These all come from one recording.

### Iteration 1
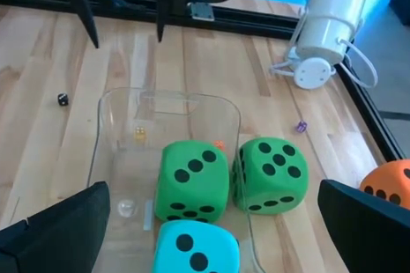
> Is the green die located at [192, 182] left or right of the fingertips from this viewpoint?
Left.
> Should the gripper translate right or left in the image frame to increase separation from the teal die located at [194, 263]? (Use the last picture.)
Right.

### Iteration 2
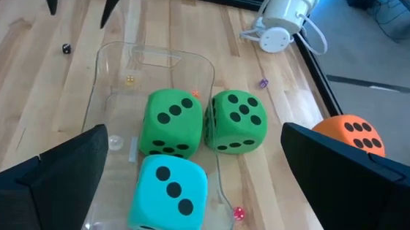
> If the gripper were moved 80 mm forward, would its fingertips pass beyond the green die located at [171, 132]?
Nope.
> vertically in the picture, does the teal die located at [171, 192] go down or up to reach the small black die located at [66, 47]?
Up.
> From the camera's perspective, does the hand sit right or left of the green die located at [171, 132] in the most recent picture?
Right.
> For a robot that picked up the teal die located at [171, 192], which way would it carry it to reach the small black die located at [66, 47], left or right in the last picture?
Left.
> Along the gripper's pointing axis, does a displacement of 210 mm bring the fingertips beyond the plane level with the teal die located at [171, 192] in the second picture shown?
Yep.
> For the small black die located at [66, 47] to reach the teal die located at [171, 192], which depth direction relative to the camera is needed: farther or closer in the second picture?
Closer.
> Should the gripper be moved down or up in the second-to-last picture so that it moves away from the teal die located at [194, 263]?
Up.
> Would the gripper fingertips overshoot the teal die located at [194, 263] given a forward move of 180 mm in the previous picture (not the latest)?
Yep.
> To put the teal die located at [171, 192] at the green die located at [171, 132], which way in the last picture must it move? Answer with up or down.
Up.
